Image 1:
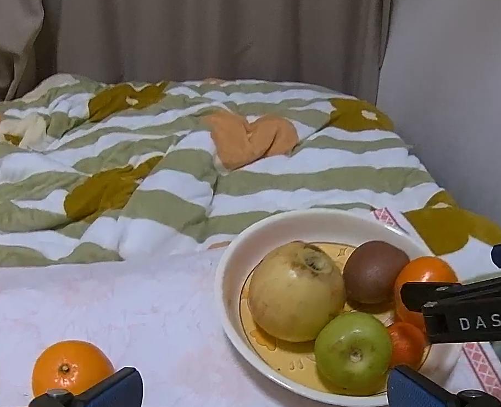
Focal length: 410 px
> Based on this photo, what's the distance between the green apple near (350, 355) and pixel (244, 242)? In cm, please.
13.9
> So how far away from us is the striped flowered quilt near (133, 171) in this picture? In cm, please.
81.4
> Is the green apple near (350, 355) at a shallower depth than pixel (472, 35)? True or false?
true
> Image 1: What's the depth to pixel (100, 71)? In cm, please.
130.4
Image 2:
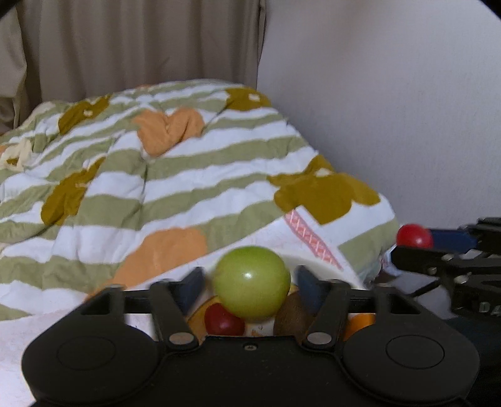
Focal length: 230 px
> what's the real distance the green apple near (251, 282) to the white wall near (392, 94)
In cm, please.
66.3
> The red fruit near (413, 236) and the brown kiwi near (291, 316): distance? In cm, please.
10.6
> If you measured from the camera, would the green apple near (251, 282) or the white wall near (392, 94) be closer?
green apple
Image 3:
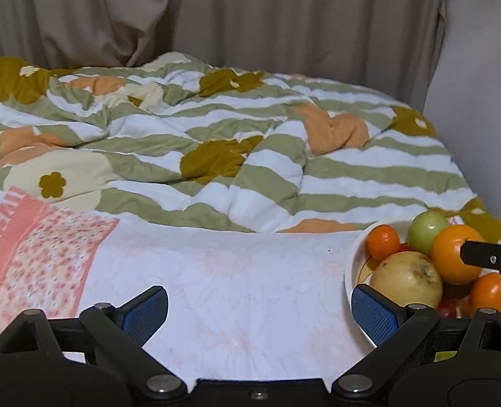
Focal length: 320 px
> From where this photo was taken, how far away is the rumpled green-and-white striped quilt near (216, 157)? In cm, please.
72.6
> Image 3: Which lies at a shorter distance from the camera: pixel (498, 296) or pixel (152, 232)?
pixel (498, 296)
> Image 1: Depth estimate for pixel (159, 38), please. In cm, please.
129.0
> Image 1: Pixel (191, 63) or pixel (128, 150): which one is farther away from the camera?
pixel (191, 63)
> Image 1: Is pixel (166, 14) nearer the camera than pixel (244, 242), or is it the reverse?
pixel (244, 242)
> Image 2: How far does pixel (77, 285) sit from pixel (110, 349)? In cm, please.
38.6
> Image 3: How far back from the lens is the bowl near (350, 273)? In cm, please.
28.5
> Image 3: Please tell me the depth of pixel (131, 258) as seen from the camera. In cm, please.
32.1
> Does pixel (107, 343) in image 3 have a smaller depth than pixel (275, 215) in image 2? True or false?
true
